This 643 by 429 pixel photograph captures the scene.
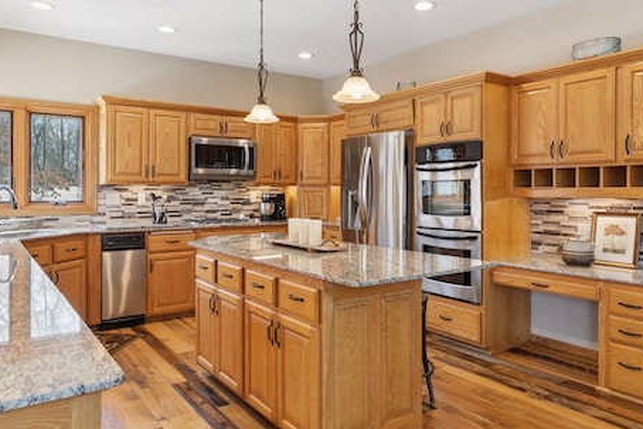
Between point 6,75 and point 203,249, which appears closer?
point 203,249

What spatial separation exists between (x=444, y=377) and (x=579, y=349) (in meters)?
1.23

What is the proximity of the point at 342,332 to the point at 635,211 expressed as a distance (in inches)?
101

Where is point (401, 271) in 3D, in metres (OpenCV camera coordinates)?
(0.37, 0.26, 2.33)

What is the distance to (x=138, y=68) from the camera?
17.4 ft

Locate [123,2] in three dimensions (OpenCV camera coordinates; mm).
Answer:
(-1586, -1705, 3896)

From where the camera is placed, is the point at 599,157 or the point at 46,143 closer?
the point at 599,157

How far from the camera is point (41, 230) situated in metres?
4.51

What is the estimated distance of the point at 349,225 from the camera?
5.12 m

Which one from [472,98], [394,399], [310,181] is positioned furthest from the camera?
[310,181]

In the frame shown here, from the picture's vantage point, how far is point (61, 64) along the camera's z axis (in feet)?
16.0

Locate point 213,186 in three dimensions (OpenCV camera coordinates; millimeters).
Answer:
(-1289, -340, 5855)

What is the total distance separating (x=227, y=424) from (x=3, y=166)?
355 cm

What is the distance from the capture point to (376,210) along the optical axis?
4.81 metres

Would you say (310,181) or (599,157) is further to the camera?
(310,181)

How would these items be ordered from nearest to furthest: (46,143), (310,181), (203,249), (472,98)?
(203,249)
(472,98)
(46,143)
(310,181)

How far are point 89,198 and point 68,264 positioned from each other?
0.97m

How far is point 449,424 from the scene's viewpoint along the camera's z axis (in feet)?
9.25

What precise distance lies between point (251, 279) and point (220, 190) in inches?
129

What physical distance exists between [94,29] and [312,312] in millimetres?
3773

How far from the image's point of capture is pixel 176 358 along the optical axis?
3.83 m

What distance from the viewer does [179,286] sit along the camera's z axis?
498cm

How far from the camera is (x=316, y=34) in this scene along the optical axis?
4.79m
